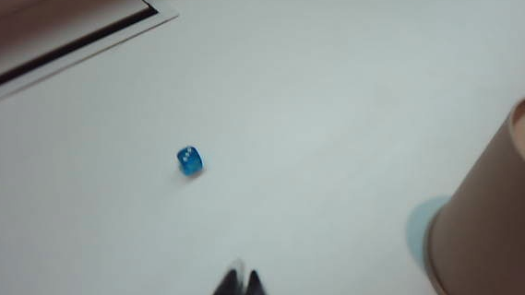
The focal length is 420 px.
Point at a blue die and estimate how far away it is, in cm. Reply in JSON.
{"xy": [191, 162], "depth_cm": 24.5}
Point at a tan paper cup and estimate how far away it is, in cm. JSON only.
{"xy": [496, 250], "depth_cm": 16.0}
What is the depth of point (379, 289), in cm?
20.1
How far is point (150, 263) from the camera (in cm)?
21.5
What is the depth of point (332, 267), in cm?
20.9
